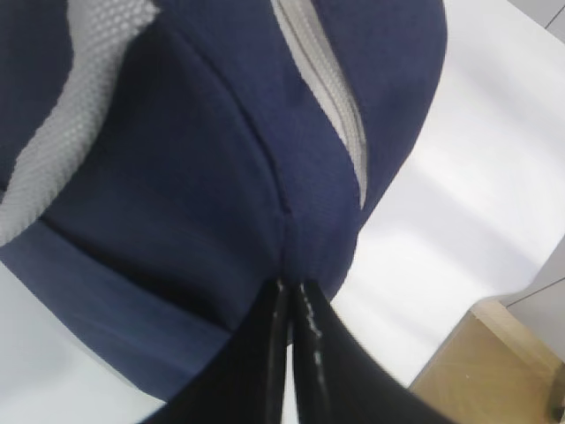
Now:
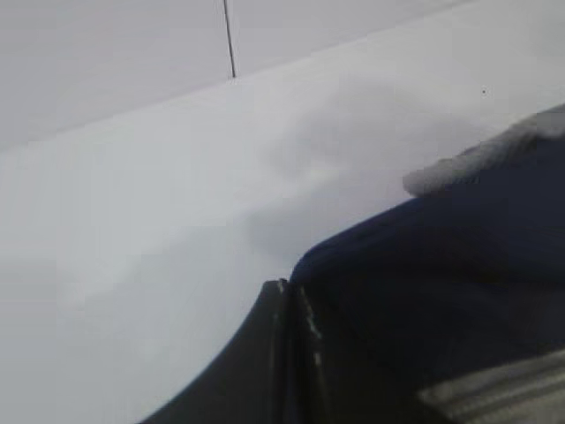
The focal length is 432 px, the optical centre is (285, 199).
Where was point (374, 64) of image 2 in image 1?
out of view
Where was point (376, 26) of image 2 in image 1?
out of view
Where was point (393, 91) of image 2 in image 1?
out of view
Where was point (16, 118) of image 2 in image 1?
out of view
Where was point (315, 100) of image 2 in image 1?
out of view
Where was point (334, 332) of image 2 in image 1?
on the gripper
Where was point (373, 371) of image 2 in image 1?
on the gripper
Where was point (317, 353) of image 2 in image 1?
on the gripper
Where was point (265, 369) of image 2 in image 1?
on the gripper
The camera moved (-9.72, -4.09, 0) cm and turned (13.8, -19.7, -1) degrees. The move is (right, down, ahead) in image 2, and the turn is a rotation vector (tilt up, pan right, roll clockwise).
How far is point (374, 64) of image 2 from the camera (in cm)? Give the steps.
Match in image 1: out of view, so can't triangulate
Depth by eye ≈ 45.9 cm
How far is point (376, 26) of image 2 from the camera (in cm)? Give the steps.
Match in image 1: out of view, so can't triangulate
Depth by eye ≈ 51.3 cm
